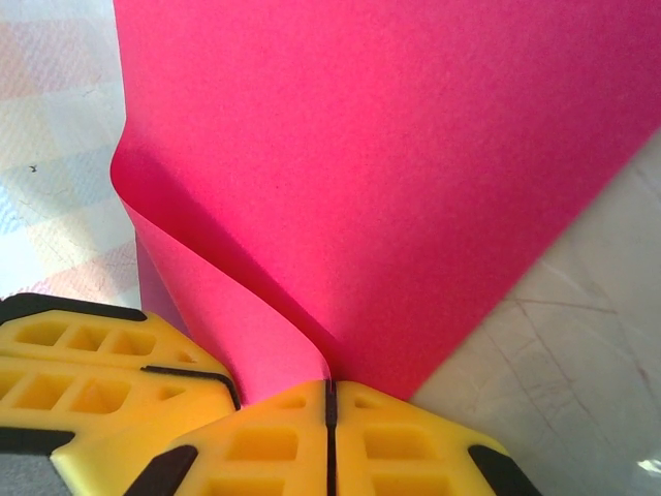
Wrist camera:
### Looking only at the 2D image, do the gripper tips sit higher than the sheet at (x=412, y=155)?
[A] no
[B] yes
A

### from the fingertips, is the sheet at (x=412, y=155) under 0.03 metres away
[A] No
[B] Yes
A

